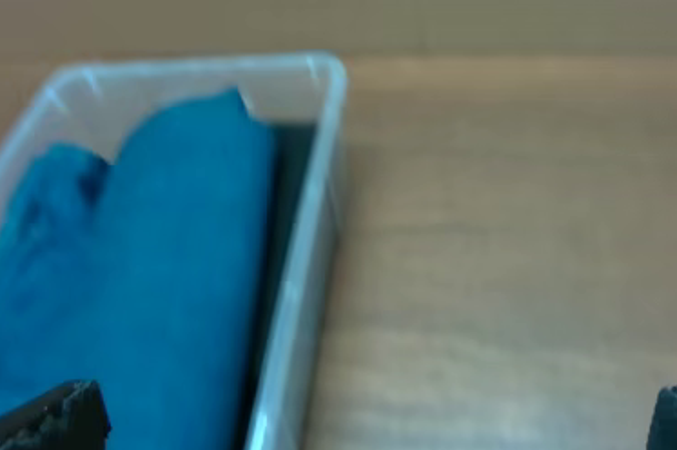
Query: Tell me which way, left or right, the TCP should go for the cloth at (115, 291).
Result: left
